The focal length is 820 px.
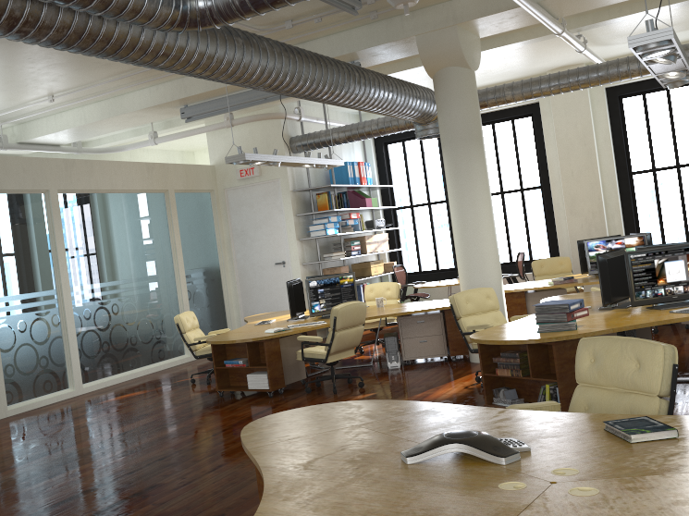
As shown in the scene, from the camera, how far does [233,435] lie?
7885mm

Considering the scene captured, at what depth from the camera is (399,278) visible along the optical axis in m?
16.1

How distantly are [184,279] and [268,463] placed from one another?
10722mm

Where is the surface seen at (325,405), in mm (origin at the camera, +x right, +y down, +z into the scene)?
(-125, 899, 5052)

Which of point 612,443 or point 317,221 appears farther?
point 317,221

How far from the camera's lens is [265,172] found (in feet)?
49.5

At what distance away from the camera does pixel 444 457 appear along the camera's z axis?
3644mm

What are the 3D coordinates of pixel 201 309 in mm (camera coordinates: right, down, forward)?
(-2598, 936, 14720)

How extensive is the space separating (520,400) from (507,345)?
52 centimetres

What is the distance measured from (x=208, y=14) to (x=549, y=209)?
12303 millimetres

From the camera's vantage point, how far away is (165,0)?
5.47 meters

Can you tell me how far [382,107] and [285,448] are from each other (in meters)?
7.28

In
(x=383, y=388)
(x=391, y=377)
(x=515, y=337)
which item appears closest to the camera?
(x=515, y=337)

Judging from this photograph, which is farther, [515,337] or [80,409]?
[80,409]

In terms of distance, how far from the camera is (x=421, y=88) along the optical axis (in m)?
11.8

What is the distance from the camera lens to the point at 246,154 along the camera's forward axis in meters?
10.1

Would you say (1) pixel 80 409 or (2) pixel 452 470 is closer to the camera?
(2) pixel 452 470

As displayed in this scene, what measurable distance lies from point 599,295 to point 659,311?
2.06 meters

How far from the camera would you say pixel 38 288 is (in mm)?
11091

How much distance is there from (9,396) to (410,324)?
5.41 metres

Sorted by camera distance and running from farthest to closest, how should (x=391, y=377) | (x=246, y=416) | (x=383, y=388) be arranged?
(x=391, y=377) > (x=383, y=388) > (x=246, y=416)

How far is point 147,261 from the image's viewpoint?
44.1 ft

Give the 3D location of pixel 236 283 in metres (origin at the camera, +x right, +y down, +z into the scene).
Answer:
(-2.06, 0.49, 15.52)
